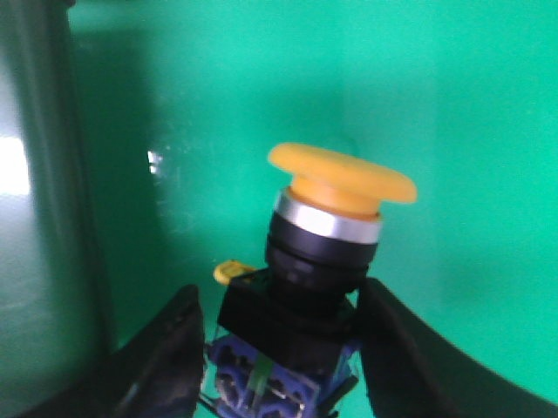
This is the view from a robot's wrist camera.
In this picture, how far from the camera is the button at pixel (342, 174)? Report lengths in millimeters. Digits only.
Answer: 100
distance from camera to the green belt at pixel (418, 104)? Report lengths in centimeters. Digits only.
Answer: 18.6
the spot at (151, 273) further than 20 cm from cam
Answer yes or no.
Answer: no
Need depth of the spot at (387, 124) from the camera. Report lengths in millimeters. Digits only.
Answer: 184
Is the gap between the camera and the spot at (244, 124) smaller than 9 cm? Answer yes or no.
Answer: no
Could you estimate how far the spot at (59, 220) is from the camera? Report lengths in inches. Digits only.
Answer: 4.1
